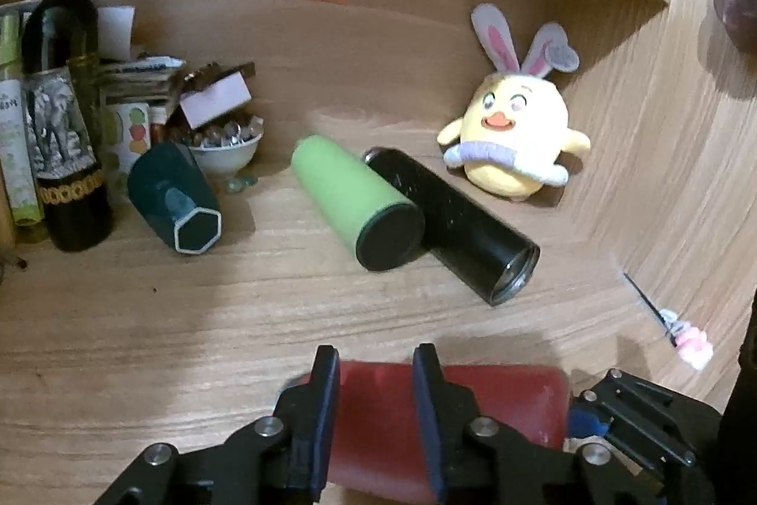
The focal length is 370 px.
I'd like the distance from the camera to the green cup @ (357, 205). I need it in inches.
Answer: 12 in.
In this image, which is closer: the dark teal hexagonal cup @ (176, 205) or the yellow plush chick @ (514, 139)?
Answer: The dark teal hexagonal cup.
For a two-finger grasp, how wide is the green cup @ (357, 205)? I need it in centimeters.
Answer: 6 cm.
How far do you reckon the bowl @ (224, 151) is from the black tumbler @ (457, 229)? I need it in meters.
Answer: 0.25 m.
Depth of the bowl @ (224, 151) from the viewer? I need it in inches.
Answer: 14 in.
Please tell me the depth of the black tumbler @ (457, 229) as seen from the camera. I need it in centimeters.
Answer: 31 cm.
